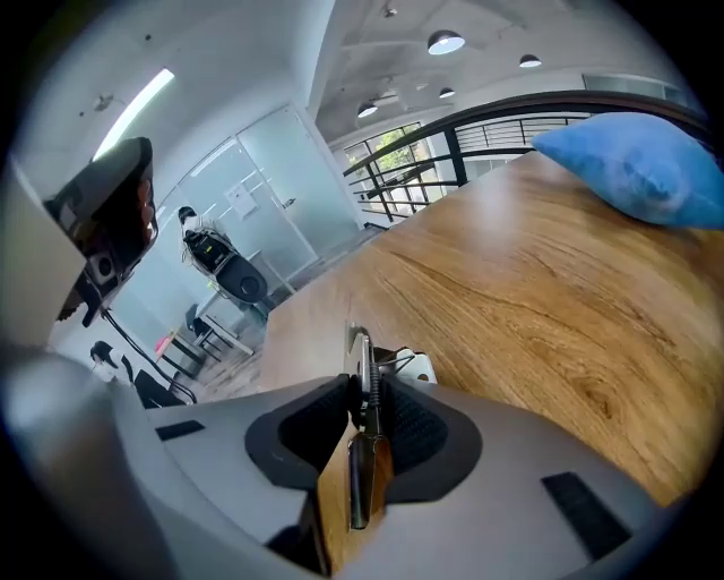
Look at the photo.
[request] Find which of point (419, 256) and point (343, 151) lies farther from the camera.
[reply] point (343, 151)
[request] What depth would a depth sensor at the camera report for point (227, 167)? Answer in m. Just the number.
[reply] 1.74
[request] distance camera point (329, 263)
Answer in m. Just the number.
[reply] 2.52
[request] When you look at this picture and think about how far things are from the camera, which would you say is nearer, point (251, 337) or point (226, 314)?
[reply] point (251, 337)
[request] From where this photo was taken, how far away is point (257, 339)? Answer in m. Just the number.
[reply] 1.94
